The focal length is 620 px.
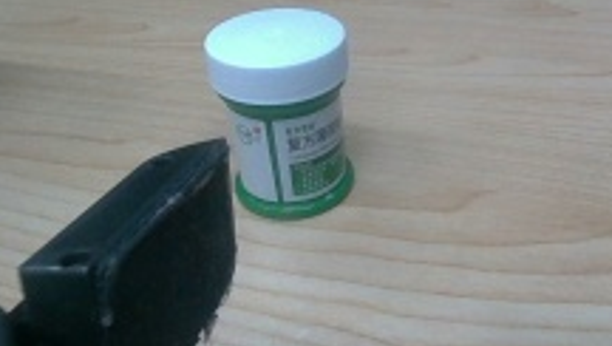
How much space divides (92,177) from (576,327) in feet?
0.54

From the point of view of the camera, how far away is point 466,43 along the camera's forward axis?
0.933 feet

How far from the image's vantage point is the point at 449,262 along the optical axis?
17.6cm

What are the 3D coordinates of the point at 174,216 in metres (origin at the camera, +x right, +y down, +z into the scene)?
(-0.015, 0.005, 0.079)

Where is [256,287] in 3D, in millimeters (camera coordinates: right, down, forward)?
(-13, 32, 178)

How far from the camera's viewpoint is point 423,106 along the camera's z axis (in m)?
0.24

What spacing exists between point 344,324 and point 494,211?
63 mm

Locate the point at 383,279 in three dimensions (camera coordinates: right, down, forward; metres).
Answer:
(0.022, 0.030, 0.174)

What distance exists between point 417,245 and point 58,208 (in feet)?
0.39

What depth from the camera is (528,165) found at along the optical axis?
0.679ft

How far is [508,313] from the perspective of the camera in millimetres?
158

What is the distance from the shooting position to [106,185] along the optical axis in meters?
0.22

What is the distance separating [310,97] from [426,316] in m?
0.07

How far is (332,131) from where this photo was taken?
190mm

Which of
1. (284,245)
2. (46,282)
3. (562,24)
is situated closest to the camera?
(46,282)

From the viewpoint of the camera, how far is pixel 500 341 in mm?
152

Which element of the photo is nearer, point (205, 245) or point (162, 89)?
point (205, 245)

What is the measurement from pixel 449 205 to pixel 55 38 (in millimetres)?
225

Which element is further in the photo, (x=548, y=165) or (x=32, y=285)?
(x=548, y=165)

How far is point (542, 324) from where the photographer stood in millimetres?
154

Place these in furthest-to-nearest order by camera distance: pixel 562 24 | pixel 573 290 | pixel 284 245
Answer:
pixel 562 24
pixel 284 245
pixel 573 290

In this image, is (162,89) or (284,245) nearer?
(284,245)

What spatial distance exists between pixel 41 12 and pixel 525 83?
258 mm
